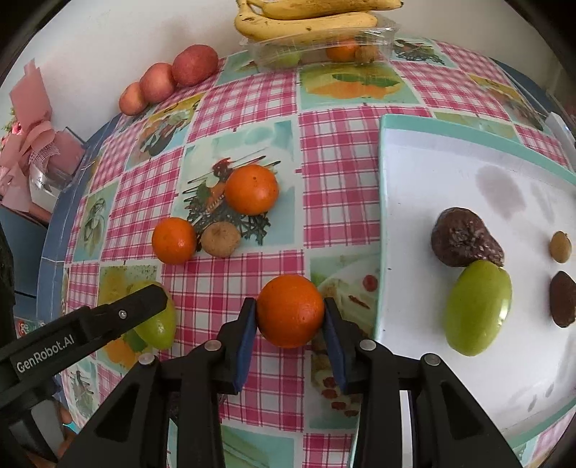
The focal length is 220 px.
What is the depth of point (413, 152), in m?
0.135
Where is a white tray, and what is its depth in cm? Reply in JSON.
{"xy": [403, 173], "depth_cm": 13.3}
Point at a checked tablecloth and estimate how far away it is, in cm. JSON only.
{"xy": [335, 144], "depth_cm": 15.6}
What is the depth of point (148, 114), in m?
0.272
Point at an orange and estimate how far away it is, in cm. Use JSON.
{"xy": [290, 316], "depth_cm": 9.0}
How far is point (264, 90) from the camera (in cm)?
19.7
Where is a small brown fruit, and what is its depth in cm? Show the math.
Pixel: (220, 238)
Edges: (208, 253), (233, 224)
Apparent size = sqrt((233 - 208)^2 + (253 - 224)^2) = 38 px
Actual size ≈ 2.5 cm
Depth = focal length * actual size / apparent size = 220 * 2.5 / 38 = 14.5 cm
